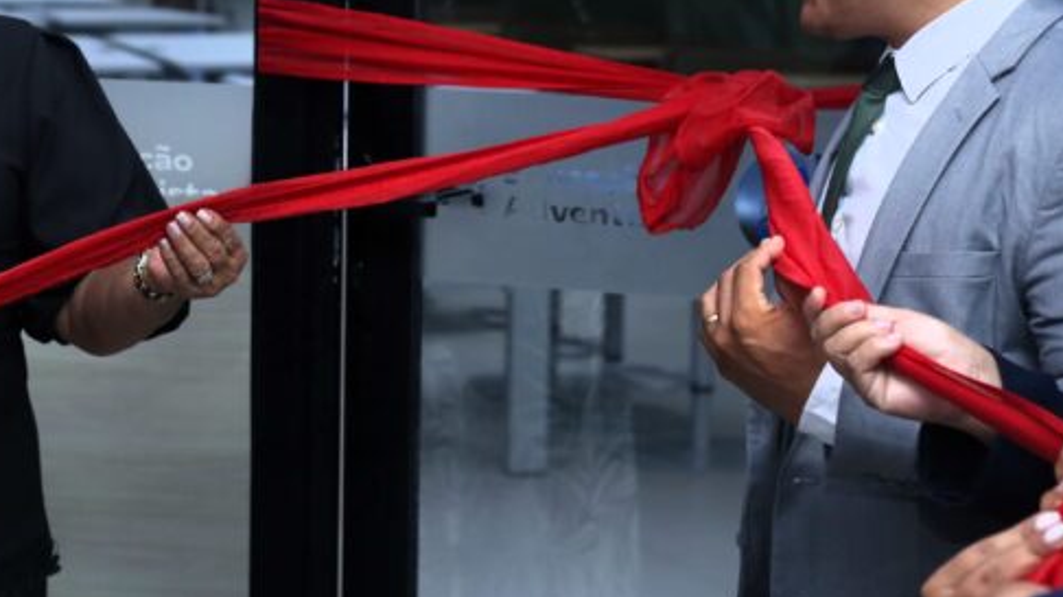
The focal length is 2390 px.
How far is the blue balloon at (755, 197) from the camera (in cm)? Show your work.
Endpoints: (788, 148), (752, 246)
Physical size ≈ 12.4 cm
Size in pixels = √((788 − 752)² + (246 − 148)²) = 104 px
Distance = focal length × physical size / size in pixels = 2390 × 12.4 / 104 = 285.0 cm
